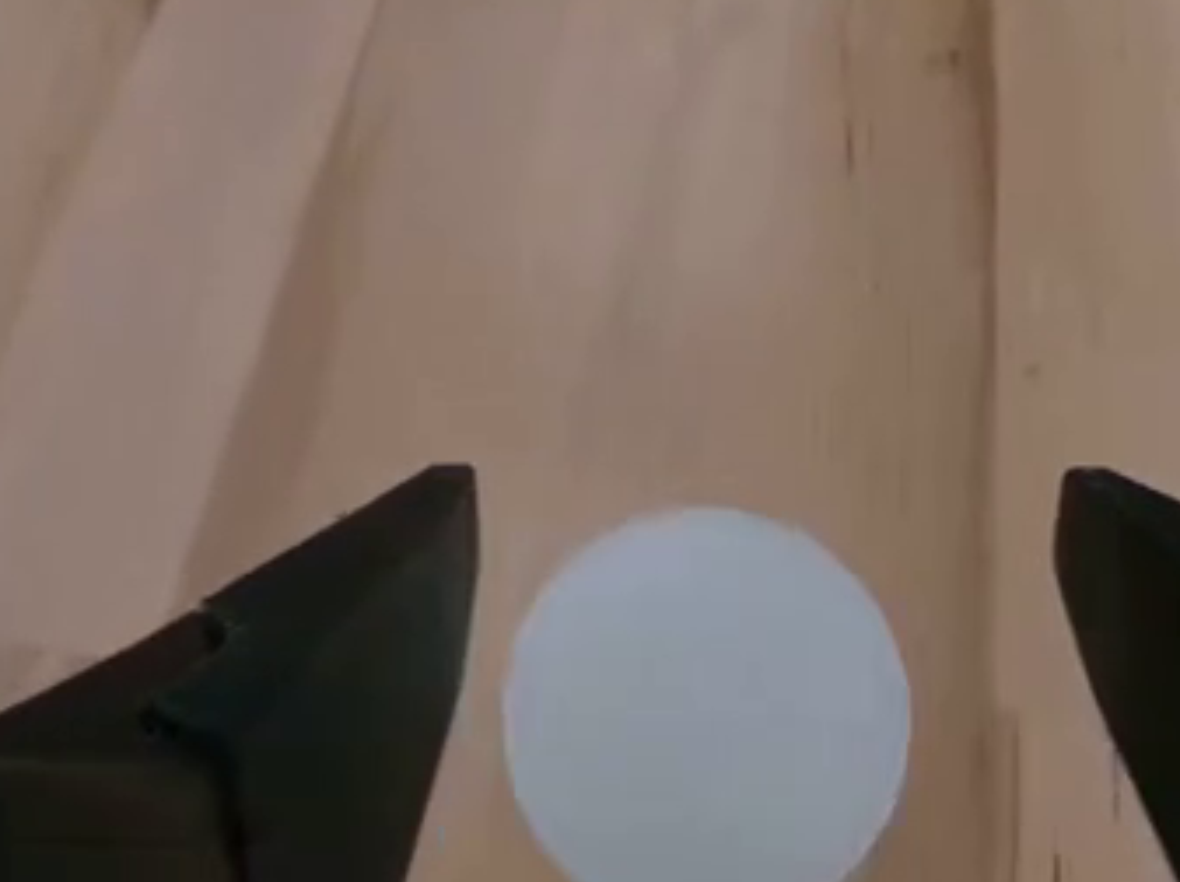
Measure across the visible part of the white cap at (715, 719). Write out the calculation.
Real size: about 4.5 cm
Edges: (502, 719), (908, 719)
Size in pixels = 908 - 502 = 406 px
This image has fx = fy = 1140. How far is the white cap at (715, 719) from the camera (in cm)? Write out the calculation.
Depth = focal length * real size / size in pixels = 1140 * 4.5 / 406 = 12.6 cm
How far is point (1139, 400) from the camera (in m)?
0.219
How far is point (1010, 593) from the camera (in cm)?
19.9
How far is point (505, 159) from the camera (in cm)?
23.4
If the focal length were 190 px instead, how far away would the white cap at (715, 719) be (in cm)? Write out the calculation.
Depth = focal length * real size / size in pixels = 190 * 4.5 / 406 = 2.1 cm
